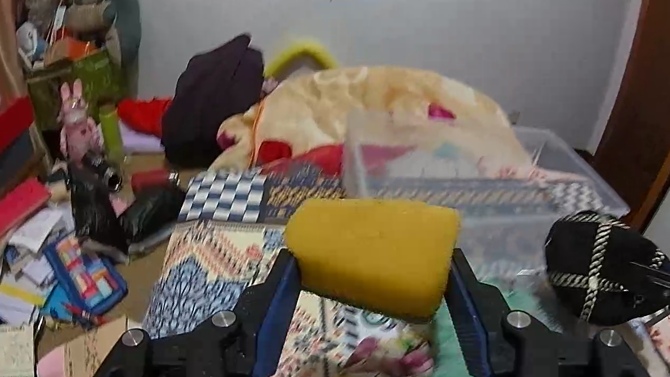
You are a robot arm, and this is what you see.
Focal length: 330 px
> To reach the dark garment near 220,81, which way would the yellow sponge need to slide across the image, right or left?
Left
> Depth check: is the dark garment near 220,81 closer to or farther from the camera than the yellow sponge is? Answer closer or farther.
Farther
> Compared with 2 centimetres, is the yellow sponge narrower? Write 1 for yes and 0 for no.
0
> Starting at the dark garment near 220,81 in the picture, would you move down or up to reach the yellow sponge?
Down
